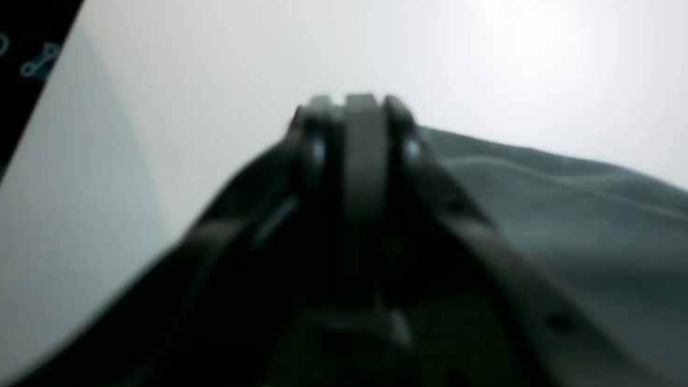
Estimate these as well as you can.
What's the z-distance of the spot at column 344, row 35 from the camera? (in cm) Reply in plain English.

The distance between the lens and the spot at column 344, row 35 is 26.5 centimetres.

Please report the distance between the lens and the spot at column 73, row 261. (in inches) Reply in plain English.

From the lens, the spot at column 73, row 261 is about 10.3 inches away.

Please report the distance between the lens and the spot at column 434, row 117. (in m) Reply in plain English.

The z-distance from the camera to the spot at column 434, row 117 is 0.252 metres.

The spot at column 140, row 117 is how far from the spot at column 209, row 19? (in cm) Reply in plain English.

distance from the spot at column 209, row 19 to the spot at column 140, row 117 is roughly 6.6 centimetres

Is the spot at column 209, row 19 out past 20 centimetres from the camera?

yep

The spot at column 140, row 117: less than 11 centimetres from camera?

nope

